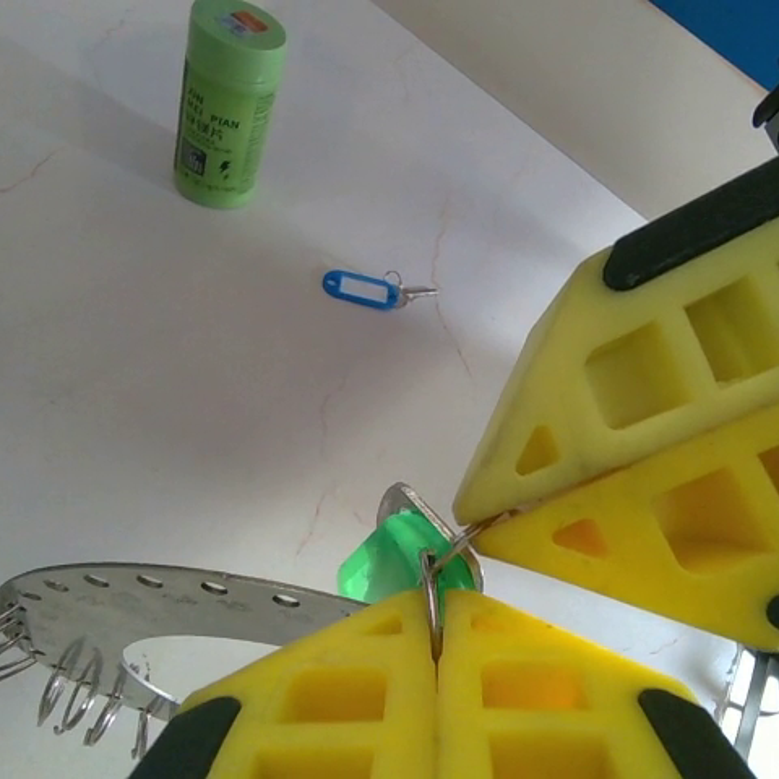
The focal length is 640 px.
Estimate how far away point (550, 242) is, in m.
0.52
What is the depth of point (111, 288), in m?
0.34
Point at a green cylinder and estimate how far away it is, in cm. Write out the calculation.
Location: (236, 41)
Edge pixels: (180, 98), (271, 109)
Apparent size = √((271 − 180)² + (109 − 98)²) = 92 px
Real size ≈ 4.9 cm
Distance = focal length × real size / apparent size = 640 × 4.9 / 92 = 34.1 cm
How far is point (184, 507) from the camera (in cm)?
28.5
